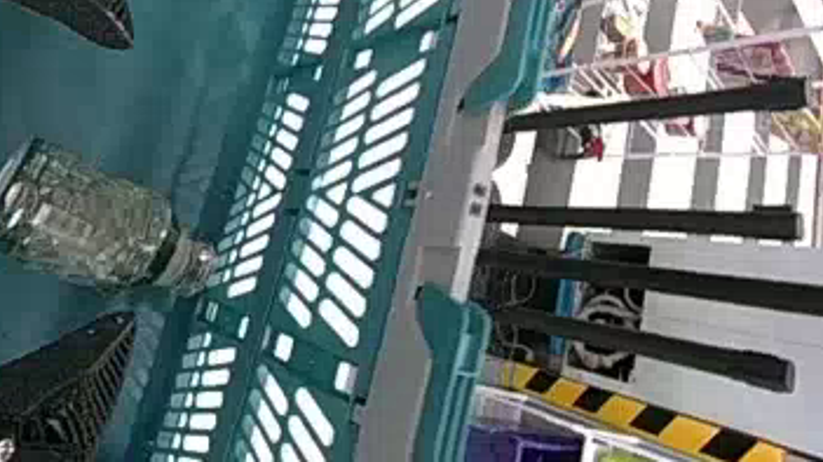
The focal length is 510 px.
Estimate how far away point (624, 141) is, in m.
2.40
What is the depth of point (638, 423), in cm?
159.0
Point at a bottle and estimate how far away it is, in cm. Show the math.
Location: (85, 214)
Endpoints: (81, 278), (127, 180)
Apparent span = √((127 - 81)² + (278 - 180)²) = 108 px
Real span ≈ 5.9 cm
Distance from the camera = focal length · real span / apparent span = 510 · 5.9 / 108 = 27.9 cm
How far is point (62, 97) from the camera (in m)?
0.32
